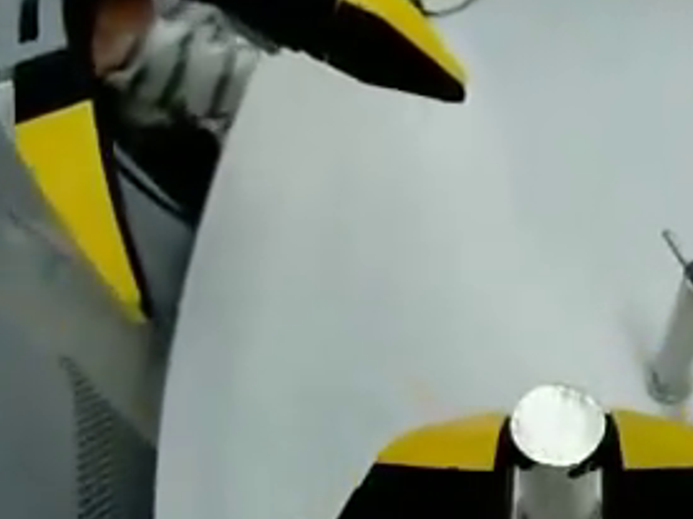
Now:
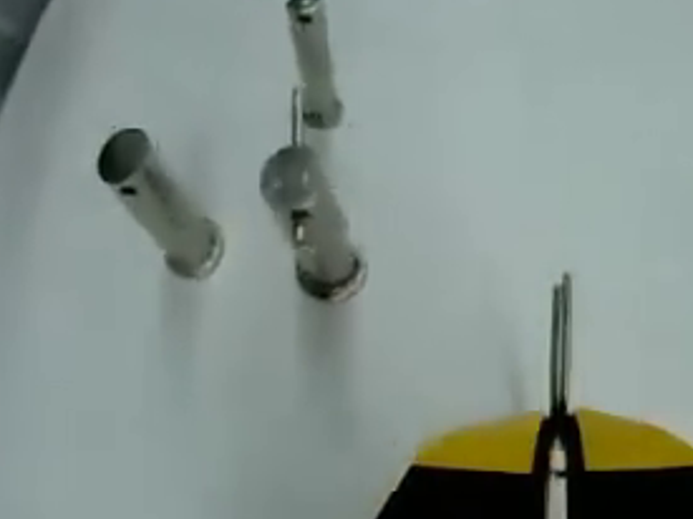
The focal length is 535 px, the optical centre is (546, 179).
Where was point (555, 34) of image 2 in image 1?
out of view
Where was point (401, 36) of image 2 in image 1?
out of view
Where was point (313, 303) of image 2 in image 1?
out of view
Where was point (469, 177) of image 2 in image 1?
out of view
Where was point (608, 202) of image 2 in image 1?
out of view
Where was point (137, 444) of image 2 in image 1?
out of view
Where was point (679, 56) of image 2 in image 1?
out of view
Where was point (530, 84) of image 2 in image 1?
out of view
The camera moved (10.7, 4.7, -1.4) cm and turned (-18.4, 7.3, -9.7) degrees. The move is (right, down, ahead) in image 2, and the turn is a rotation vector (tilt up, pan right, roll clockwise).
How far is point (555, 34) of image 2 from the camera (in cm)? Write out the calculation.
Same point in image 1: out of view, so can't triangulate
Depth by eye ≈ 26.9 cm
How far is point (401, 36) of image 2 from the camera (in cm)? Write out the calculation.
Same point in image 1: out of view, so can't triangulate
Depth by eye ≈ 24.8 cm
